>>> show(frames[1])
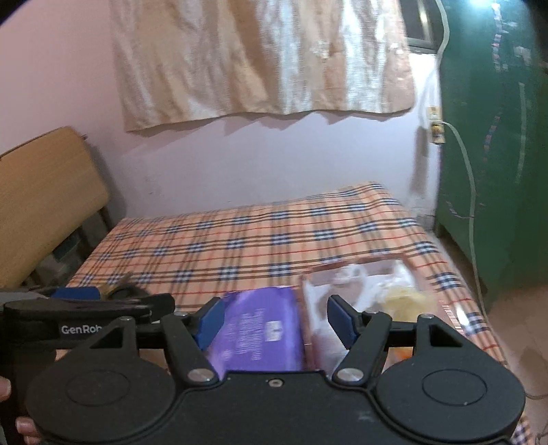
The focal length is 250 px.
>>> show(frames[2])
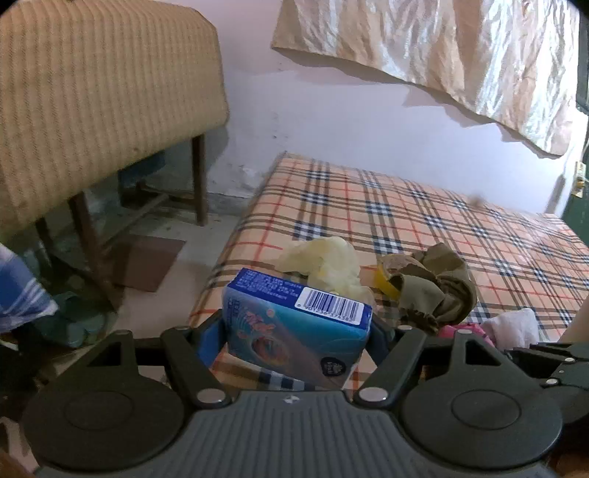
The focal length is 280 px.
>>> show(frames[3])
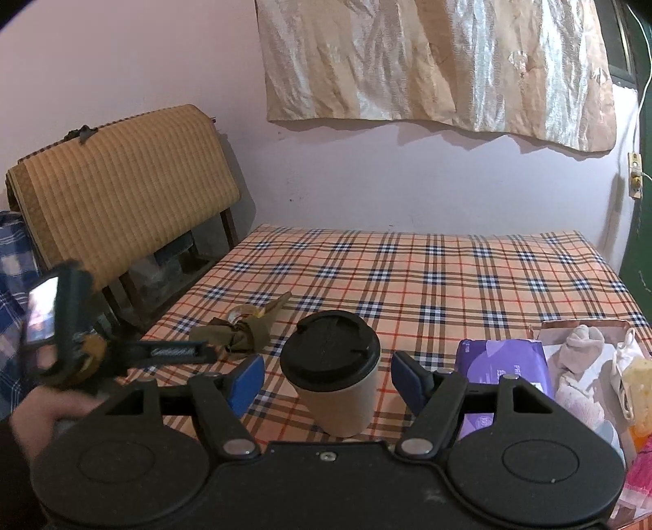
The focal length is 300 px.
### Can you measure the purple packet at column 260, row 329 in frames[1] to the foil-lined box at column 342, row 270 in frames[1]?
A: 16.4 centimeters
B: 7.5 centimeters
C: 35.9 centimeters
A

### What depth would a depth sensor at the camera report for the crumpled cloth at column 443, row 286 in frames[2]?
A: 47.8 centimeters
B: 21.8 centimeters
B

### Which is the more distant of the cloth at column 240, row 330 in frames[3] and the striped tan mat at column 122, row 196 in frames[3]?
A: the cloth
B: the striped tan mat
B

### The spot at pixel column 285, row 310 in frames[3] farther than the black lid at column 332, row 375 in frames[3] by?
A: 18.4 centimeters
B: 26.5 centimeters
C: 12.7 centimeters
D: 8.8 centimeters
B

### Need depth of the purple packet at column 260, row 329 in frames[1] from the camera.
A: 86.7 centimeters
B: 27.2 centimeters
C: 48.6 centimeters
B

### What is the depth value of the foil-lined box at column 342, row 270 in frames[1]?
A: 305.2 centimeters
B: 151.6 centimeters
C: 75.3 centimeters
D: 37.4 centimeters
D

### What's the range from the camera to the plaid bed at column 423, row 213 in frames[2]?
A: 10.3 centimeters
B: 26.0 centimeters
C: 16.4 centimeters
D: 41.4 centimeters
D

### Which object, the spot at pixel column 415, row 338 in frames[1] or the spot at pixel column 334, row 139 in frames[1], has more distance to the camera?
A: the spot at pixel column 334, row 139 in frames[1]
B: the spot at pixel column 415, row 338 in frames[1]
A

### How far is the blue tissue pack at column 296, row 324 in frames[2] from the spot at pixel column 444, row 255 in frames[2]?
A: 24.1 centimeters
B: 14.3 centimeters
A

